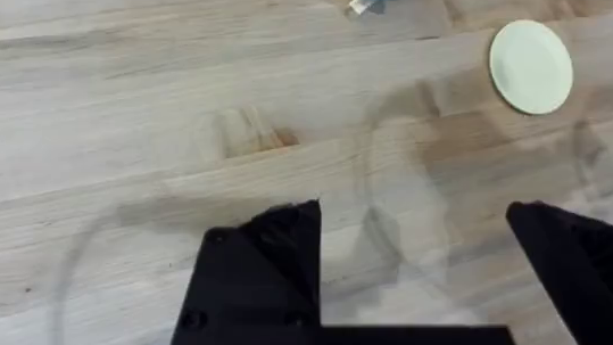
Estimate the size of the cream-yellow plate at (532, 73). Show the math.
Actual size ≈ 11.4 cm
Edge pixels: (531, 21), (531, 113)
Size in pixels = 113 - 21 = 92 px
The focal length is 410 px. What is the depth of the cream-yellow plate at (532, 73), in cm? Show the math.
Distance = focal length * actual size / size in pixels = 410 * 11.4 / 92 = 50.8 cm
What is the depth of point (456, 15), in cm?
47.7
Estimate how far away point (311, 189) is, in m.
0.408
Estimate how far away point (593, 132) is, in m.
0.508
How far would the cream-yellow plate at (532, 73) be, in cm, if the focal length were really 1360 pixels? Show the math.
Distance = focal length * actual size / size in pixels = 1360 * 11.4 / 92 = 168.5 cm
